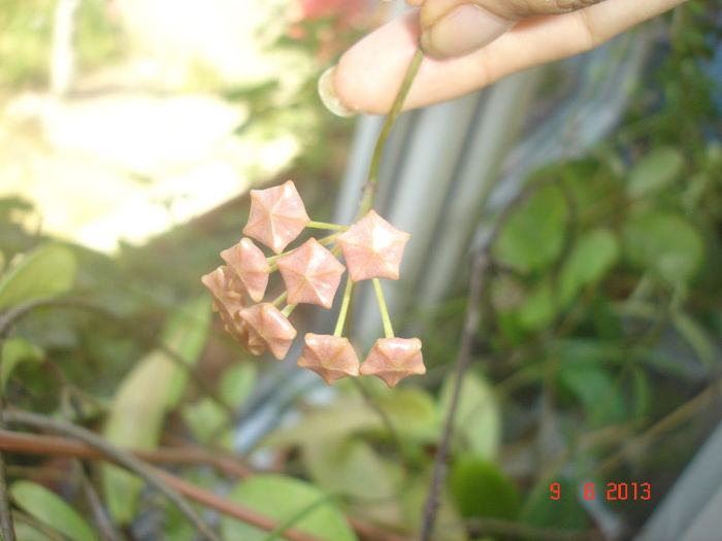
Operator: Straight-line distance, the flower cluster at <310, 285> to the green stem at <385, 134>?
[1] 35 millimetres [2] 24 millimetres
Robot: 1
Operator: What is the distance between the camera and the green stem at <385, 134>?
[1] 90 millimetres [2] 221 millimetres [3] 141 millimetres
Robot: 3
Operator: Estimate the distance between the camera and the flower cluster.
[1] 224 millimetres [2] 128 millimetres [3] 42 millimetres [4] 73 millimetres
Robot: 2
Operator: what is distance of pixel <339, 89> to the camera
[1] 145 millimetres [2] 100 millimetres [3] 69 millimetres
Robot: 1
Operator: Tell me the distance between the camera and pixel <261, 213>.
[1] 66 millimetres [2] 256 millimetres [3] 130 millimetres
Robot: 3
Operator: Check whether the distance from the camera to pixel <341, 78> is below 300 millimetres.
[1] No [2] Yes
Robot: 2
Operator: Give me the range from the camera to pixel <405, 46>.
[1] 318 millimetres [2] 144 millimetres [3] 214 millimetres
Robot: 2
